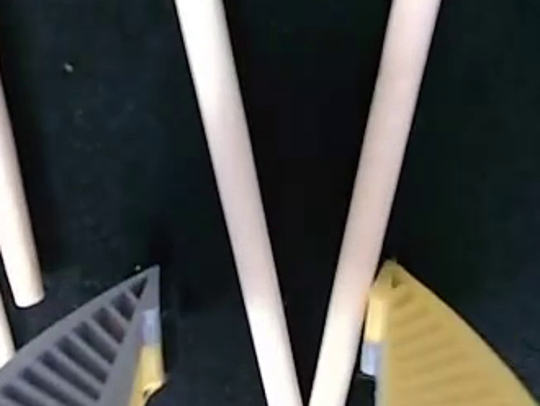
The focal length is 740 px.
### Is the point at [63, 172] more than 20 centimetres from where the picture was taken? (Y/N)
N

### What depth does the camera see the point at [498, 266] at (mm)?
120 millimetres

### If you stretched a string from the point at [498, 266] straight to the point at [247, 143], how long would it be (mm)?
45 millimetres

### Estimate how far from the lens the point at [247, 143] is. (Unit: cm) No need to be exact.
11 centimetres

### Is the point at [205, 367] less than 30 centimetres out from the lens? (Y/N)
Y

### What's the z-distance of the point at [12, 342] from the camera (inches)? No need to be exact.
5 inches

